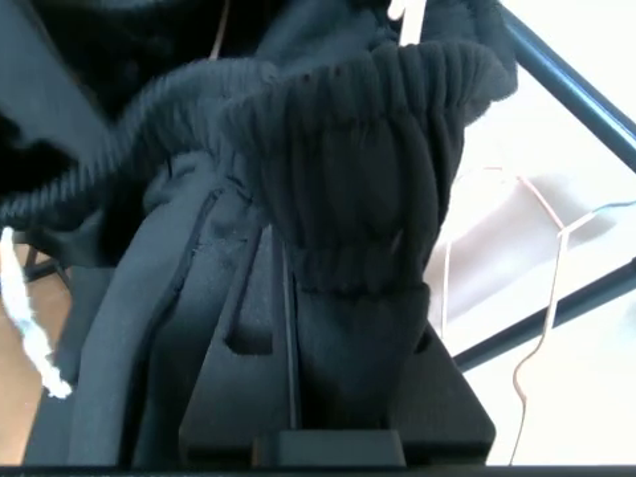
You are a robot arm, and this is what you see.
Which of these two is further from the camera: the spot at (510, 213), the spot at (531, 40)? The spot at (510, 213)
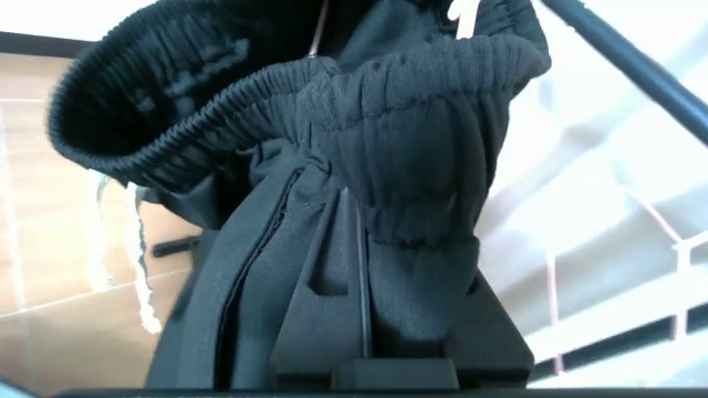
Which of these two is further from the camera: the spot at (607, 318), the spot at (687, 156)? The spot at (607, 318)
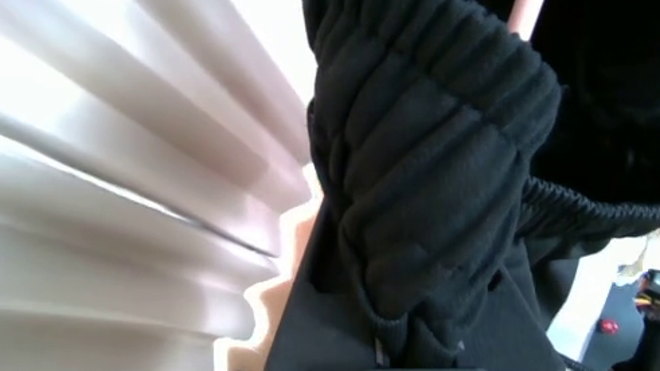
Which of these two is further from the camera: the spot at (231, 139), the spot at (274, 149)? The spot at (274, 149)
